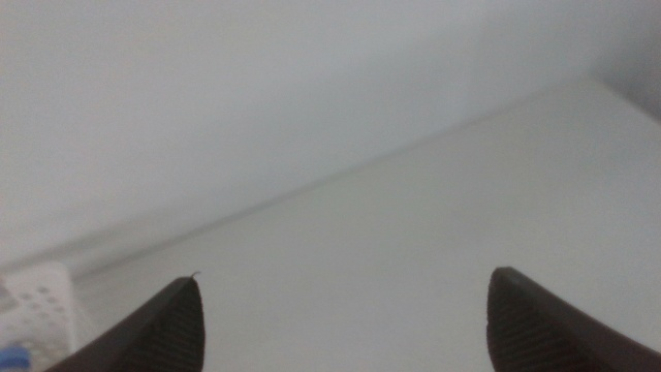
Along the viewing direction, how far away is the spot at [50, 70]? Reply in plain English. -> The spot at [50, 70] sits 16.0in from the camera.
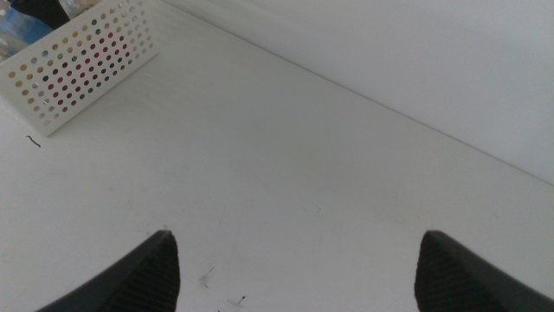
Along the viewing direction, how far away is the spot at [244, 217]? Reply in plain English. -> The spot at [244, 217] sits 20.4in from the camera.
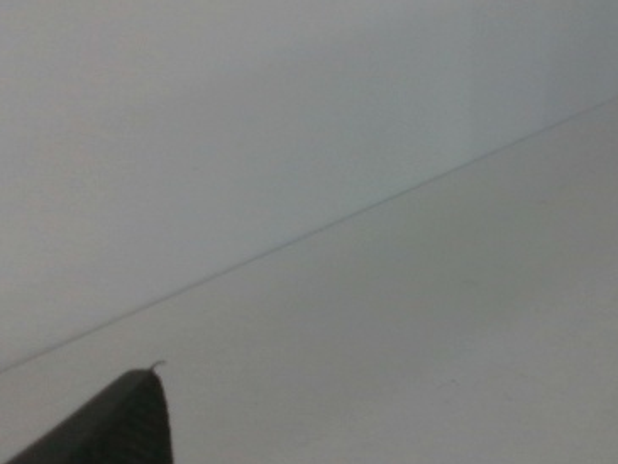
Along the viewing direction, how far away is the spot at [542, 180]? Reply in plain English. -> The spot at [542, 180] sits 29.3in from the camera.
